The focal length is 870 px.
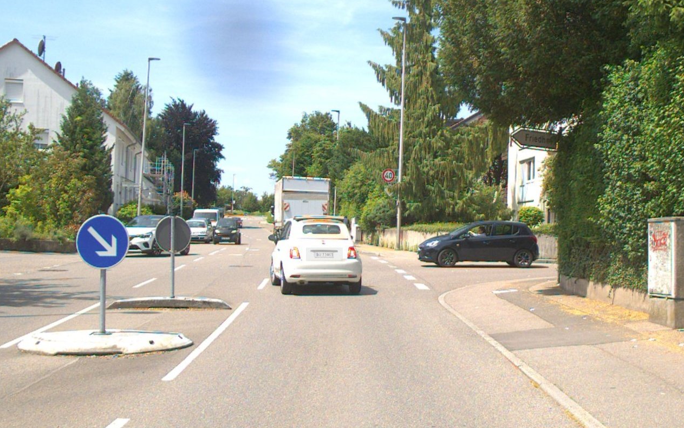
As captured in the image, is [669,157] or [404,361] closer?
[404,361]

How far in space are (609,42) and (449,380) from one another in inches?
290

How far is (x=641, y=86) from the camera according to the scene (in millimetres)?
12024

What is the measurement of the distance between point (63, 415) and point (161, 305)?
773 cm

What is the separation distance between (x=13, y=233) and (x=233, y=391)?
90.5ft

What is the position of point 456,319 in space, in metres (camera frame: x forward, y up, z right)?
(13.26, -1.54, 1.75)

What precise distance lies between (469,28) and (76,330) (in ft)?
24.8

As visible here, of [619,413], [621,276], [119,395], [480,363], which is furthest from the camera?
[621,276]

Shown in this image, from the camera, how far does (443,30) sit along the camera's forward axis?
1555 centimetres

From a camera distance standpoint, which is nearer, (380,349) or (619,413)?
(619,413)

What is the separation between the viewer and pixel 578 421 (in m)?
6.52

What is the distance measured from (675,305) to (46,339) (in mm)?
7564

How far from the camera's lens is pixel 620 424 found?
246 inches

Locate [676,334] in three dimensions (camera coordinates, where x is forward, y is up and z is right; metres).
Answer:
(10.26, -1.38, 4.02)

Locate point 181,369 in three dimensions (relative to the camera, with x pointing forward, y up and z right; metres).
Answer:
(8.86, -1.49, -1.60)

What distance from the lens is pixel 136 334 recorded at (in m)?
10.3

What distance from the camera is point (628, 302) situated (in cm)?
1307

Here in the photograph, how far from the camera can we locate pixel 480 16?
1468cm

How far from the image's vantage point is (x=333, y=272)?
56.4 feet

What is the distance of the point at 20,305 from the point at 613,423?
1172 cm

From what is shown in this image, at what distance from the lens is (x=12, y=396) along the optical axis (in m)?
7.67

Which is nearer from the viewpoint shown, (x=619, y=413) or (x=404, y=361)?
(x=619, y=413)

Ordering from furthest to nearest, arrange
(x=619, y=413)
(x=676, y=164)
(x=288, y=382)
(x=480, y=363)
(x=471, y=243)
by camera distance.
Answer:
(x=471, y=243) > (x=676, y=164) > (x=480, y=363) > (x=288, y=382) > (x=619, y=413)
